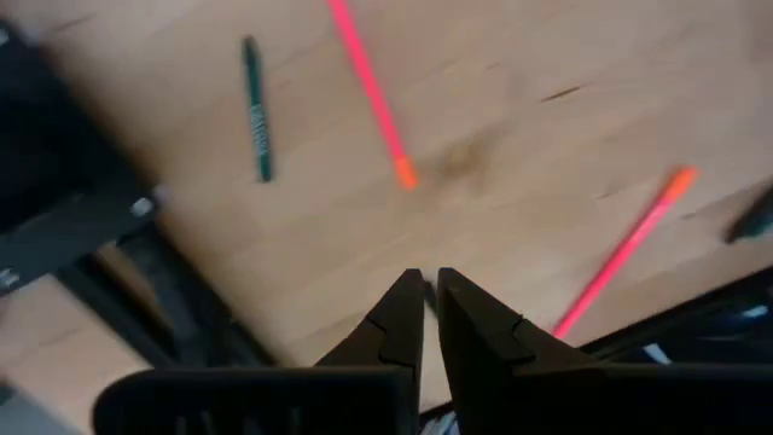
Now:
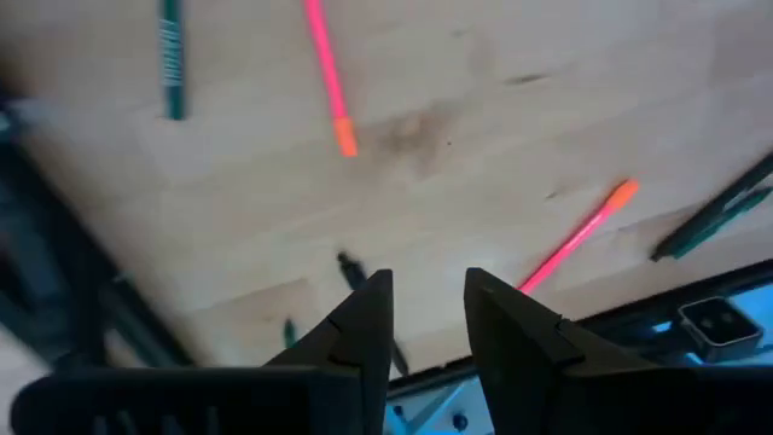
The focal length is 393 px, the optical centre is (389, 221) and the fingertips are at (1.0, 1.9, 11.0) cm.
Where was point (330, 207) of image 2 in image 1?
[398, 234]
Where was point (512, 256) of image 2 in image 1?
[573, 259]
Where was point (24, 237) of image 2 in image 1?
[168, 293]
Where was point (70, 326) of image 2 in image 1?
[207, 363]
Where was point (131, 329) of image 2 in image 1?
[247, 362]
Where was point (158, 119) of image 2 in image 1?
[253, 183]
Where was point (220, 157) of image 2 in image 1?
[304, 206]
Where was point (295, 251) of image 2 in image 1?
[371, 278]
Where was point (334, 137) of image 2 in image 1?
[395, 174]
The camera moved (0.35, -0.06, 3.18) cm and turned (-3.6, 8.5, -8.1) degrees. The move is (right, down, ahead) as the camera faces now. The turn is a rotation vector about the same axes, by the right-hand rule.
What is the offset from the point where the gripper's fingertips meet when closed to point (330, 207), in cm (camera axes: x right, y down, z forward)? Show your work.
Same point in image 1: (398, 234)
Lens distortion: small
With the camera's turn undone = (398, 234) rotated by (3.6, -8.5, 8.1) degrees = (339, 206)
Parallax in x = 339 - 330 = 9 px, too small to triangulate
Estimated depth: about 26.3 cm
Right of the camera = (x - centre x) * depth / focal length = (330 - 389) * 26.3 / 393 = -3.9 cm
Down from the camera = (y - centre y) * depth / focal length = (207 - 221) * 26.3 / 393 = -0.9 cm
Offset = (right, down, depth) - fingertips = (-3.9, -0.9, 26.3) - (1.0, 1.9, 11.0) = (-4.9, -2.8, 15.3) cm
Would closing now pinch that exact spot? no
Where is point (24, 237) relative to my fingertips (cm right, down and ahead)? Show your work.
Same point in image 1: (168, 293)
Lens distortion: small
With the camera's turn undone = (168, 293) rotated by (3.6, -8.5, 8.1) degrees = (79, 235)
Parallax in x = 79 - 24 = 55 px
Pixels from centre = 79 - 389 = -310 px
Depth = (focal length * move right - pixels from centre * move ahead) / parallax = (393 * 0.35 - (-310) * 3.18) / 55 = (137.55 - (-985.8)) / 55 = 1123.35 / 55 = 20.4 cm
Right of the camera: about -19.2 cm
Down from the camera: about 0.8 cm
Offset = (right, down, depth) - fingertips = (-19.2, 0.8, 20.4) - (1.0, 1.9, 11.0) = (-20.2, -1.1, 9.4) cm
Would closing now pinch that exact spot? no
